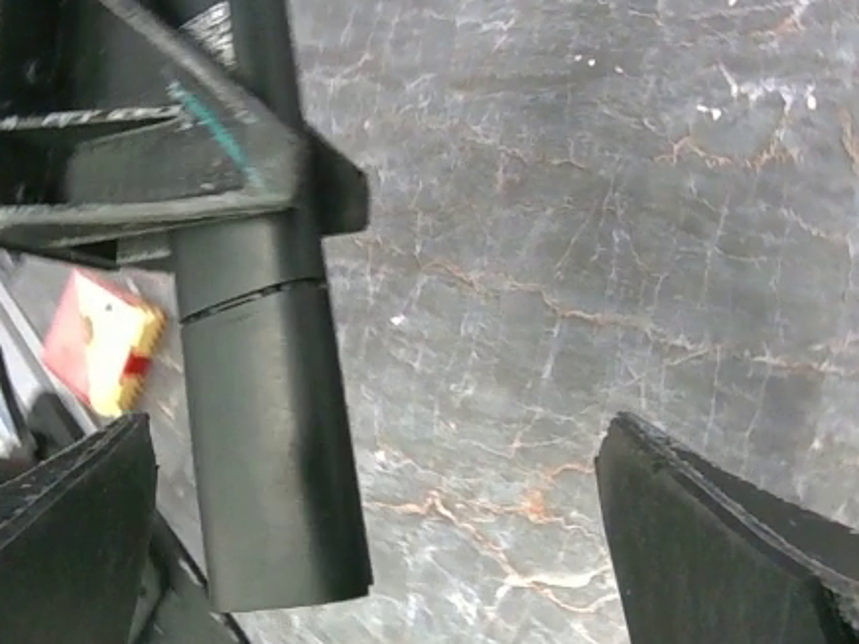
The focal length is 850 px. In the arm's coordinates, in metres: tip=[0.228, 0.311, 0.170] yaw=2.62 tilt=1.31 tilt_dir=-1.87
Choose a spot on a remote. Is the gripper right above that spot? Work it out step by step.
Remote: at (270, 390)
Where the gripper would land: (710, 520)
Offset right in the picture: about -0.026 m
Offset up in the picture: about 0.011 m
Picture right, in the arm's axes = (cos(yaw), sin(yaw)) = (cos(2.62), sin(2.62)) = (-0.867, 0.498)
Picture up, in the arm's axes = (-sin(yaw), cos(yaw)) = (-0.498, -0.867)
Move = offset right * picture right + offset up * picture up = -0.026 * (-0.867, 0.498) + 0.011 * (-0.498, -0.867) = (0.017, -0.022) m
Goal = tip + move = (0.228, 0.311) + (0.017, -0.022) = (0.245, 0.289) m
Distance to move = sqrt(0.017^2 + (-0.022)^2) = 0.028 m
Lined up (within 0.02 m)? 0.028 >= 0.02, so no
